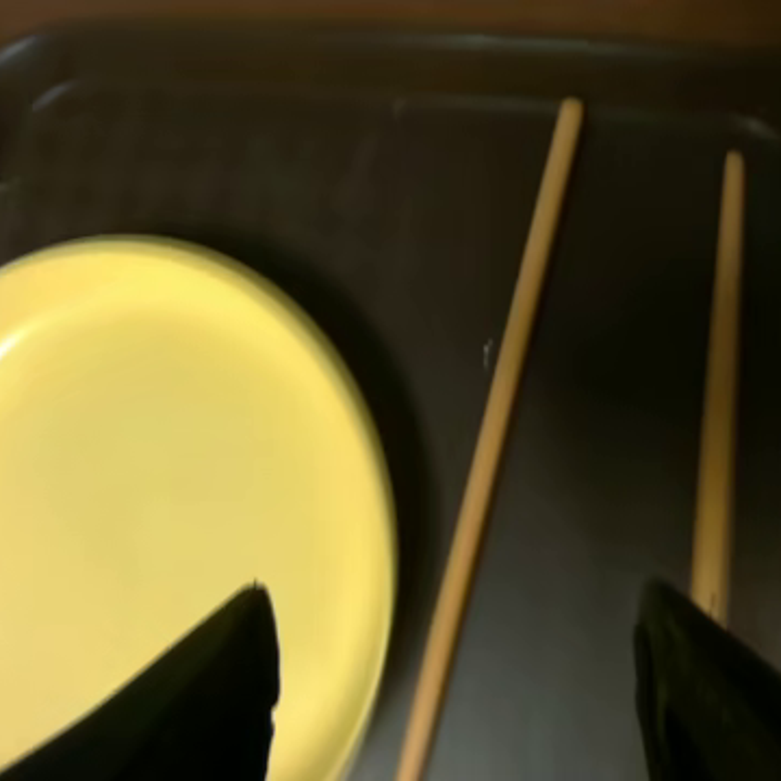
<question>quick check: the yellow plate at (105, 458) left or right of the tool tip
Return JSON.</question>
<answer>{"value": "left"}</answer>
<question>Can you tell how far the yellow plate is from the camera (inches)? Round it. Return JSON.</question>
<answer>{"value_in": 8}</answer>
